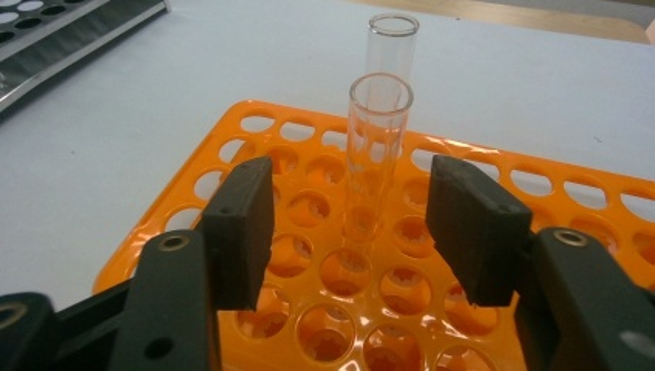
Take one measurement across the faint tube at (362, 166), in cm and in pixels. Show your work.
Physical size: about 6.3 cm
Edges: (346, 235), (386, 73)
Size in pixels = sqrt((386 - 346)^2 + (235 - 73)^2) = 167 px
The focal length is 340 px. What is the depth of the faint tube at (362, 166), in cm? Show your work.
Distance = focal length * physical size / size in pixels = 340 * 6.3 / 167 = 12.8 cm
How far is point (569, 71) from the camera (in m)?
0.284
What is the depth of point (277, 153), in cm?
16.1
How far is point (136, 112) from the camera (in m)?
0.256
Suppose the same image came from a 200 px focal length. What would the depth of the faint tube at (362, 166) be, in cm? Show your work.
Distance = focal length * physical size / size in pixels = 200 * 6.3 / 167 = 7.5 cm
